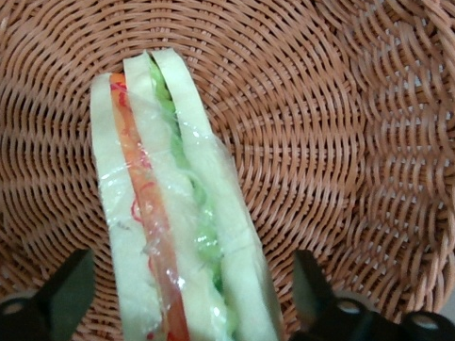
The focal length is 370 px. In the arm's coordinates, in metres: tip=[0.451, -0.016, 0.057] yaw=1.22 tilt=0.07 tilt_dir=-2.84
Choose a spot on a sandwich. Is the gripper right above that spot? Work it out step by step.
Sandwich: pixel (172, 231)
Spot straight below the gripper: (195, 258)
Gap right in the image ≈ -0.004 m
Gap up in the image ≈ 0.024 m
Image right, in the arm's axes = (cos(yaw), sin(yaw)) = (cos(1.22), sin(1.22)) = (0.344, 0.939)
Image up, in the arm's axes = (-sin(yaw), cos(yaw)) = (-0.939, 0.344)
Move = gap right · image right + gap up · image up = -0.004 · (0.344, 0.939) + 0.024 · (-0.939, 0.344) = (-0.024, 0.004) m
Goal = tip + move = (0.451, -0.016) + (-0.024, 0.004) = (0.427, -0.012) m
Distance to move = √((-0.024)² + 0.004²) = 0.024 m
Lined up (within 0.02 m)? 0.024 ≥ 0.02, so no
